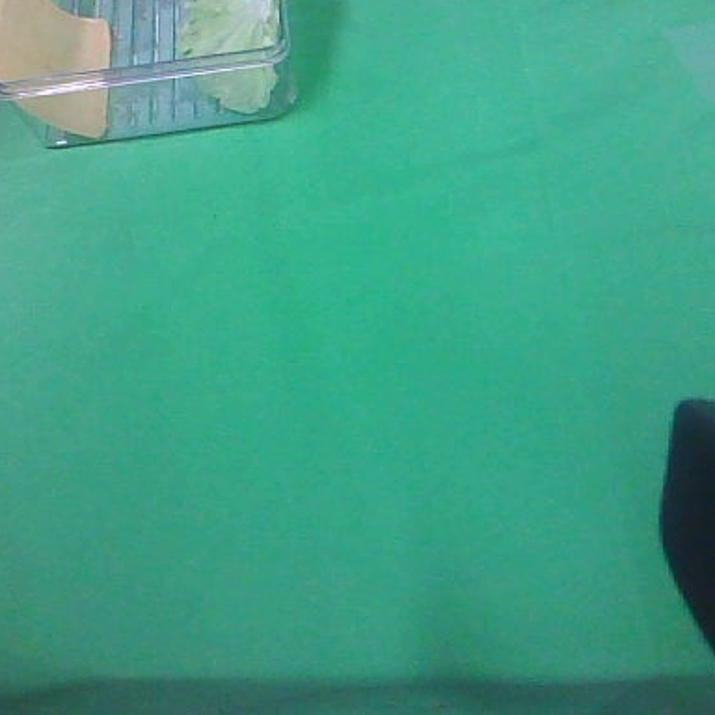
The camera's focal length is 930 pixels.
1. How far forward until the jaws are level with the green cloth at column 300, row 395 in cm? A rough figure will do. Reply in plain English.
That'd be 21 centimeters.
